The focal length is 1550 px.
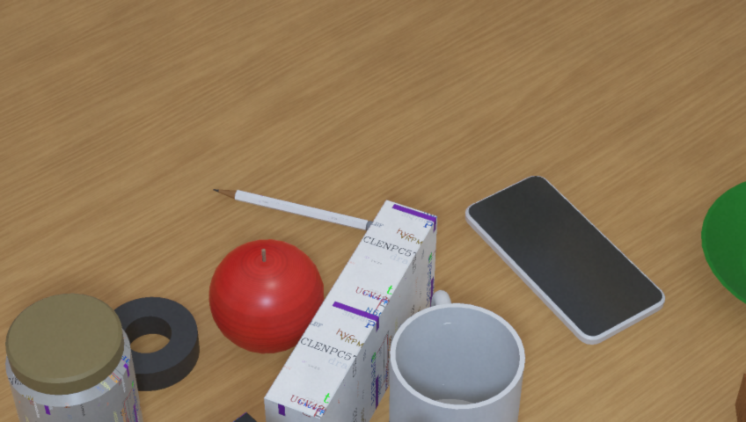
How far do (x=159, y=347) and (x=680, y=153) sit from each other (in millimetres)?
427

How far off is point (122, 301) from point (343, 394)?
22.2cm

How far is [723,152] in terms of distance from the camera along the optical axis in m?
1.194

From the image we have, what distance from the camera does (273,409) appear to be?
0.922 m

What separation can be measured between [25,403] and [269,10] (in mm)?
513

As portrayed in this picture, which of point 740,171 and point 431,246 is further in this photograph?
point 740,171

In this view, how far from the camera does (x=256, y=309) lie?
100.8 centimetres

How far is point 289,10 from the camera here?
1313 mm

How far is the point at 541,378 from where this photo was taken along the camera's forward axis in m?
1.043

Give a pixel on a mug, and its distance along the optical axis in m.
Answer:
(455, 366), 1.000 m

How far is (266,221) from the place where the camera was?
1.142 metres

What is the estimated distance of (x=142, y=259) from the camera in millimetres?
1116

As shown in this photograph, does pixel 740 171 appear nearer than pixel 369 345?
No

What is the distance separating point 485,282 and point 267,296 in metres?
0.175

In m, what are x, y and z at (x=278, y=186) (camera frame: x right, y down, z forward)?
(-0.071, -0.018, 1.167)

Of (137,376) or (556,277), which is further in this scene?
(556,277)

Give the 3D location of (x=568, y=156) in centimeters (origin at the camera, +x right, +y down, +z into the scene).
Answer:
(15.0, -4.2, 119.1)

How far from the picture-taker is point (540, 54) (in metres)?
1.273
